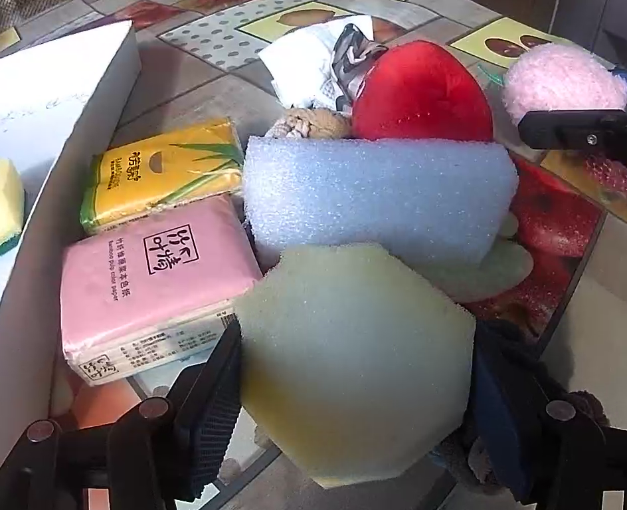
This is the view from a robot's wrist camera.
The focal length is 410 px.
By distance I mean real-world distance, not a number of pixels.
(1) distance the spot at pixel (10, 247) and the spot at pixel (166, 46)
Reply in plain English.
Solution: ~22.7 cm
(2) For the spot at pixel (328, 143) and the spot at pixel (509, 81), which is farther from the camera? Reply in plain English.
Solution: The spot at pixel (509, 81).
(3) Could you estimate how far the spot at pixel (166, 46) is from the camera? Reply in plain English.
Solution: Maybe 30.6 cm.
(4) Distance of the spot at pixel (10, 247) from the lens? Reply in plain English.
Solution: I'd estimate 16.3 cm.
(5) how far away is the spot at pixel (560, 215) from the camera in this shot
Reply in plain English.
Solution: It's about 17.6 cm away.
